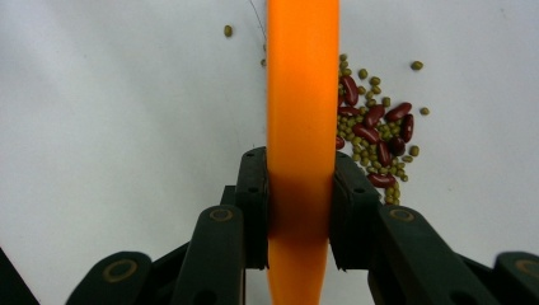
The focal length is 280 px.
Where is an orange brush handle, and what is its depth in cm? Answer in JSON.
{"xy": [301, 20], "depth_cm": 7.5}
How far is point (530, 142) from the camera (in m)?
0.152
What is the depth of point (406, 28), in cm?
14.8
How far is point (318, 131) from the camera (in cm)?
7.9
